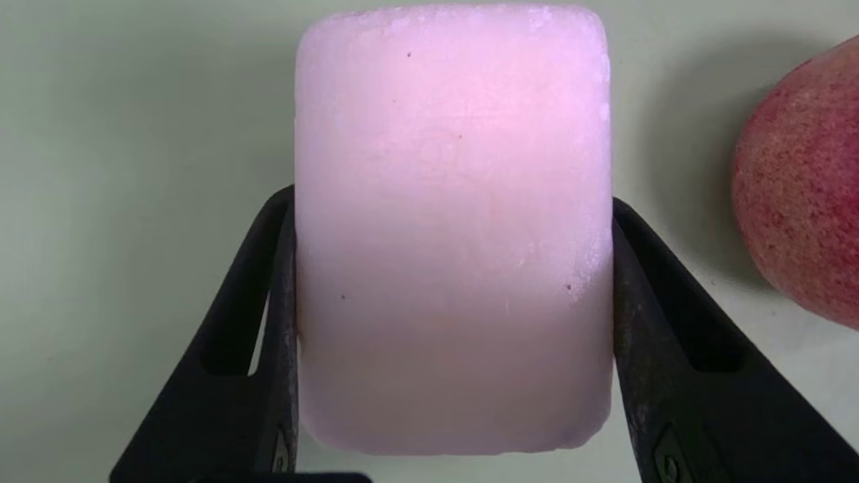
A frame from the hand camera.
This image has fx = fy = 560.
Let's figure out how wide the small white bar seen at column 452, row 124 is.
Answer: Looks like 6.2 cm.
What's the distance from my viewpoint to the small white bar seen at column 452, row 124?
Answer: It's 10.6 cm away.
